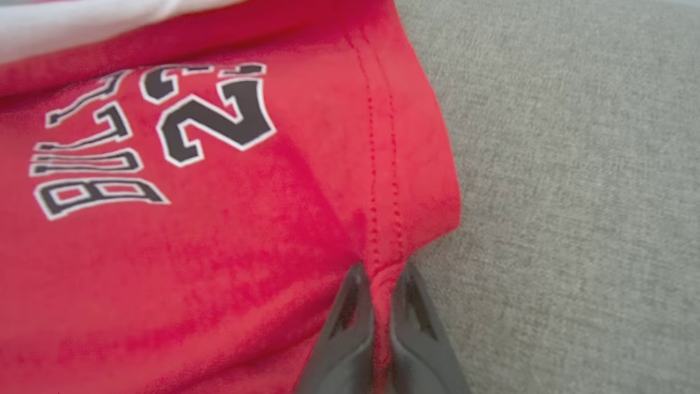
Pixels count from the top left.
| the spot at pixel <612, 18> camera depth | 5.3 inches |
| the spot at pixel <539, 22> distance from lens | 5.3 inches |
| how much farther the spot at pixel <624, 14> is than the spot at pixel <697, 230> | 1.8 inches |
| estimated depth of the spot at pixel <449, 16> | 5.5 inches |
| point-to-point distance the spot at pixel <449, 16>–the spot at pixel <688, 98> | 2.9 inches |
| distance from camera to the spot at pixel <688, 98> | 4.3 inches |
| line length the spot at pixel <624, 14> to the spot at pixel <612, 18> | 0.2 inches |
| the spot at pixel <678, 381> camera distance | 2.9 inches |
